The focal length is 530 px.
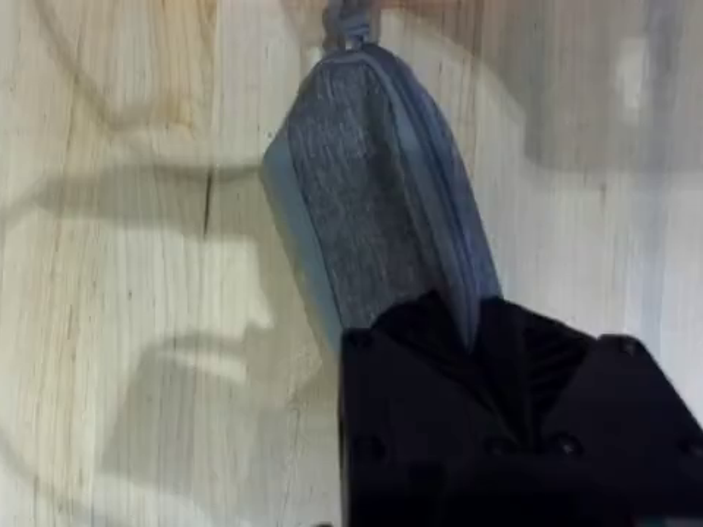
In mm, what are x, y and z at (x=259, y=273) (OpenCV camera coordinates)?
(-46, 5, 264)

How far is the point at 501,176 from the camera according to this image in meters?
0.286

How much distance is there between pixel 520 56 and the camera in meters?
0.288

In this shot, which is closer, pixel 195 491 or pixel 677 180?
pixel 195 491

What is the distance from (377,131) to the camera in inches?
7.46

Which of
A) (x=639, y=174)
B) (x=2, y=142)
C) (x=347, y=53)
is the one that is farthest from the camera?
(x=639, y=174)

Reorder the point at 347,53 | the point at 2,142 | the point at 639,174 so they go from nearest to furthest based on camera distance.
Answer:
the point at 347,53 → the point at 2,142 → the point at 639,174

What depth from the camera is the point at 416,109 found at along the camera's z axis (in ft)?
0.605

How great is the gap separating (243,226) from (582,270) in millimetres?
183

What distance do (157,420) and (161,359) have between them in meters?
0.030

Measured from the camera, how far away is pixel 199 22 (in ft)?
0.846

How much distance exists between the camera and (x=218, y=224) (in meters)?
0.260

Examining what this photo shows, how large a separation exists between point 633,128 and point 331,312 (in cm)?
20.7

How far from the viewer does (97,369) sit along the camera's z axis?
251 mm

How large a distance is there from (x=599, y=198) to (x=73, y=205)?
27.1 centimetres

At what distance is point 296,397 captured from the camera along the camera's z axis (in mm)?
268

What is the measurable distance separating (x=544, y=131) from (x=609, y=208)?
0.056 metres

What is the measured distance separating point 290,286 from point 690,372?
0.230m

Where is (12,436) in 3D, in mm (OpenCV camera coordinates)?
(-160, 82, 244)

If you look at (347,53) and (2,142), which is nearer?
(347,53)

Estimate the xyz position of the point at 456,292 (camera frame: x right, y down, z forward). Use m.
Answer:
(0.035, 0.010, 0.181)

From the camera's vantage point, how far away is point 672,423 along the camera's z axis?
0.134 meters

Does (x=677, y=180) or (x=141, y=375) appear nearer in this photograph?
(x=141, y=375)
